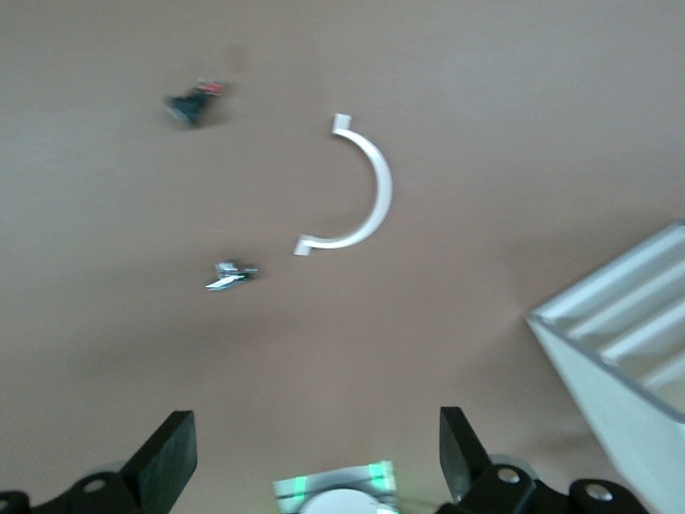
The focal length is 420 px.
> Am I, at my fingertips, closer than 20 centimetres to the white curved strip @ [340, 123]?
No.
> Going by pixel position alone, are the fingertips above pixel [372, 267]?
No.
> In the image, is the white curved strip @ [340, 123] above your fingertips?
Yes.
